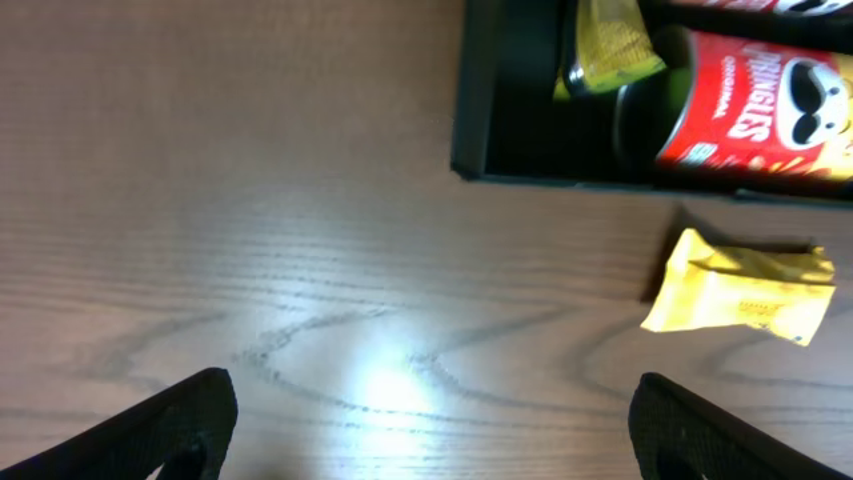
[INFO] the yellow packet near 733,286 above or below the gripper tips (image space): above
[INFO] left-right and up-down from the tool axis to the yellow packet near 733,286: 17 centimeters right / 6 centimeters down
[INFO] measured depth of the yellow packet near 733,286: 25 centimeters
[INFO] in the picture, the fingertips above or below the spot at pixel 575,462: above
